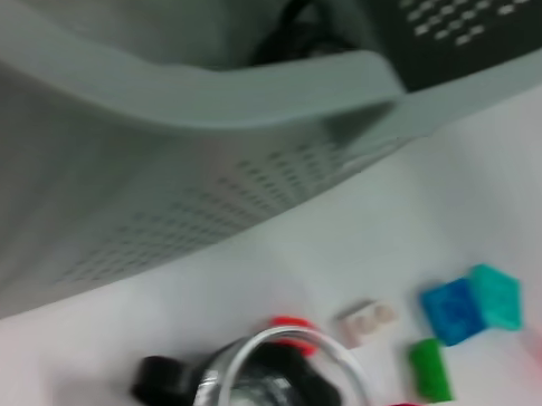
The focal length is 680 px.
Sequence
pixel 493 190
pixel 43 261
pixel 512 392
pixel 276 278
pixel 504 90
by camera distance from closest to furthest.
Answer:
1. pixel 43 261
2. pixel 504 90
3. pixel 276 278
4. pixel 512 392
5. pixel 493 190

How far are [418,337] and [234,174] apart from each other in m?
0.24

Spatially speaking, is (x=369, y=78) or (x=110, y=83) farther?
(x=369, y=78)

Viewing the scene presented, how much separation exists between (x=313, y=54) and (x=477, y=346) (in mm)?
193

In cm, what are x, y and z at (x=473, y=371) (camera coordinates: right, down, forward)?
(11.1, 9.4, 38.4)

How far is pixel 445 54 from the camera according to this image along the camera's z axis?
0.41 metres

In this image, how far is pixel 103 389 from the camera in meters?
0.26

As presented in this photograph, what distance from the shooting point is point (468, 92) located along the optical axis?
0.20m

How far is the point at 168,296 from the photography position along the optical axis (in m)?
0.29

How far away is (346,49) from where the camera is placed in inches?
13.55

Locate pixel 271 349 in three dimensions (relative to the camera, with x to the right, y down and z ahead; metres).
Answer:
(0.000, 0.060, 0.277)

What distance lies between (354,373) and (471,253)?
143 mm

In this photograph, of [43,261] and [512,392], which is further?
[512,392]

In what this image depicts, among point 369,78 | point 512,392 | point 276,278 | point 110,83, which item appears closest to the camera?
point 110,83

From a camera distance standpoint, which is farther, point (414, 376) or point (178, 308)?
point (414, 376)

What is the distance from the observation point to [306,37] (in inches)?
12.97

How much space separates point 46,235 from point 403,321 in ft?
0.83

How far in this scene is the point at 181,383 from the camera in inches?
9.40

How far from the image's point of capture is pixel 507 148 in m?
0.49

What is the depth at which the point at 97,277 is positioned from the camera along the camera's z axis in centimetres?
23.6

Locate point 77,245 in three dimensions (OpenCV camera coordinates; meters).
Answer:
(-0.049, 0.011, 0.171)

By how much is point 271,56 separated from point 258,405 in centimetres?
15.9

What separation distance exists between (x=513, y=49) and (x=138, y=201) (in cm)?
28.9
